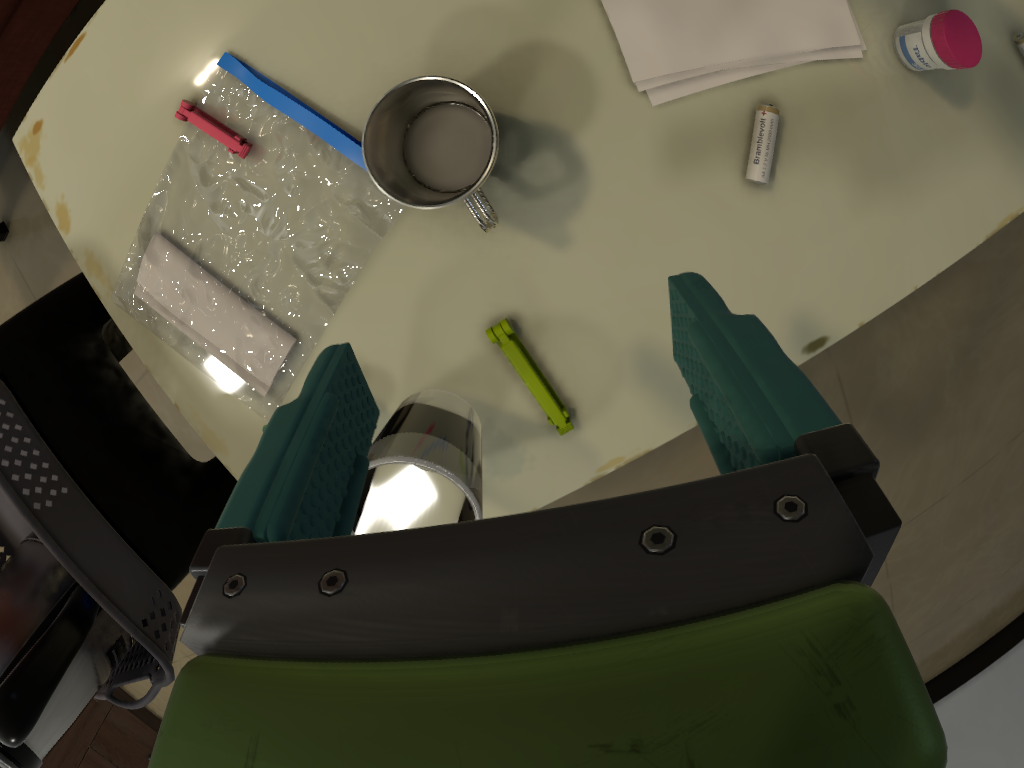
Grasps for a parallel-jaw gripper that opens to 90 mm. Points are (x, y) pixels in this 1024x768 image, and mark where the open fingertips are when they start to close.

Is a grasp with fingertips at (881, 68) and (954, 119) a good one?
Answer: No

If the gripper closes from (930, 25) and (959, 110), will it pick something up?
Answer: No

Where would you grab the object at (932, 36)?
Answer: [[917, 1], [946, 86]]

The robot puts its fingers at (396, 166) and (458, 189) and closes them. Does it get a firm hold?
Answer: No

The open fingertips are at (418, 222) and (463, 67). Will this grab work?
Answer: Yes

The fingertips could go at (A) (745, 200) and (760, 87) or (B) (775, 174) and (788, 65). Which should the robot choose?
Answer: A

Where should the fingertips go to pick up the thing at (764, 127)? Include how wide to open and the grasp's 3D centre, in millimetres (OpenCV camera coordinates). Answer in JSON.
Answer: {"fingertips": [[732, 137], [783, 151]], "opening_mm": 35, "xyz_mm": [149, -145, 266]}

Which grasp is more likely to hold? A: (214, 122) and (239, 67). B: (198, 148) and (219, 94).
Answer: B

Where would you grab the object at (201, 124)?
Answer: [[206, 148], [229, 106]]

